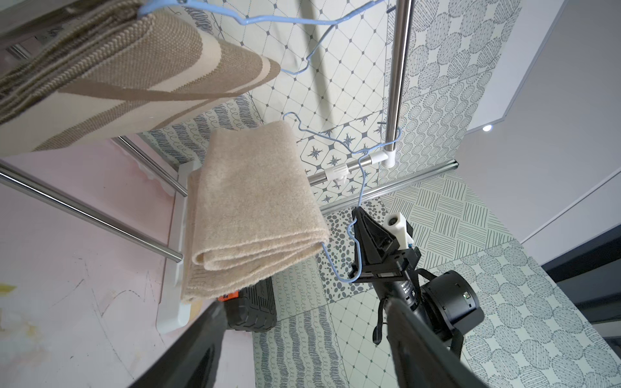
> I'd like the distance from the camera to point [162, 310].
A. 75.1 centimeters B. 39.4 centimeters
B.
> Does the gap between the lens and point [437, 145] exceed 200 centimeters?
A. No B. Yes
A.
> how far point [152, 173] from point [162, 310]
A. 52.4 centimeters B. 27.1 centimeters C. 101.0 centimeters
B.
> How far off is point [152, 173] from whoever took this picture?
A. 48.9 centimeters B. 103.9 centimeters
A.
> Which is farther away in this picture, point [181, 163] or point [272, 286]?
A. point [272, 286] B. point [181, 163]
A.
> What's the depth of point [458, 65] in this frame?
A. 94.4 centimeters B. 60.1 centimeters
B.
> Let me know the depth of point [543, 373].
A. 56.1 centimeters B. 35.0 centimeters
A.
> What's the spatial distance between point [458, 65] and point [437, 145]?
A. 31.7 centimeters B. 54.8 centimeters
A.
